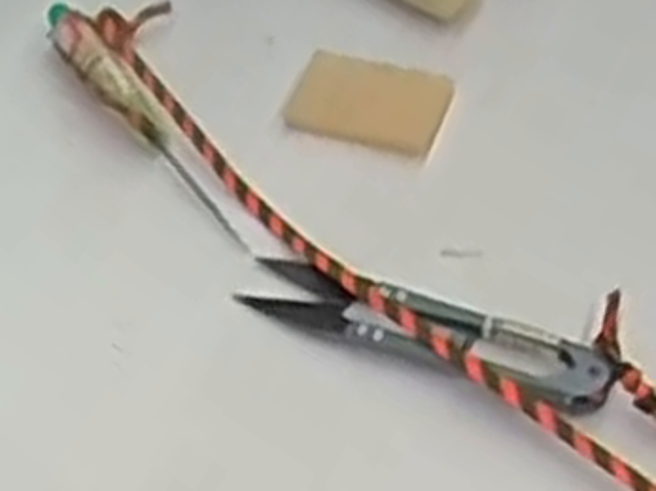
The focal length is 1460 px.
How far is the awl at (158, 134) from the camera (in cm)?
44.4
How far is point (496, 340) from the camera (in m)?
0.380
